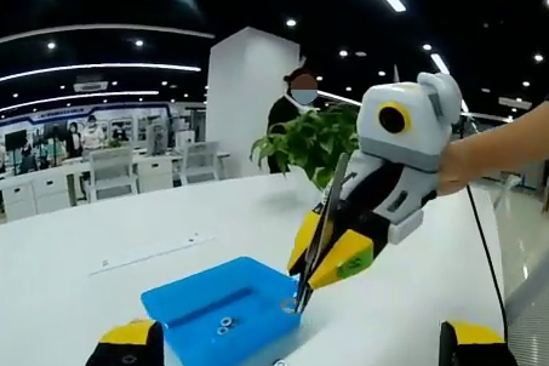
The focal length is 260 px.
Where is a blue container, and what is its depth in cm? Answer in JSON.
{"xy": [244, 291], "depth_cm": 35.4}
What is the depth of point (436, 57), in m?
3.295
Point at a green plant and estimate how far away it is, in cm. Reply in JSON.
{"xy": [312, 142], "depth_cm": 73.9}
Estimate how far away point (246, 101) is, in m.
3.138
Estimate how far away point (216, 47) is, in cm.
334.8
